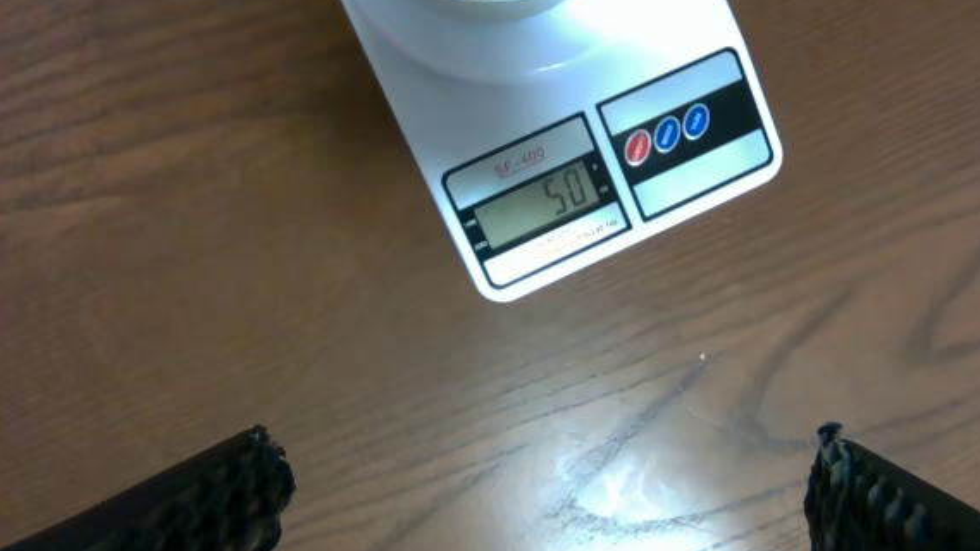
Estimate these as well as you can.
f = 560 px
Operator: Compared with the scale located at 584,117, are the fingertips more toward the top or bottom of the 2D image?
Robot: Bottom.
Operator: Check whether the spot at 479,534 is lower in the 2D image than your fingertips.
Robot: Yes.
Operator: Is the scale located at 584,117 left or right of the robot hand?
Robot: Right.
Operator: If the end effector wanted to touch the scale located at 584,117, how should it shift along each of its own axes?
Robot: Right: 0.5 inches, up: 1.1 inches and forward: 6.8 inches.
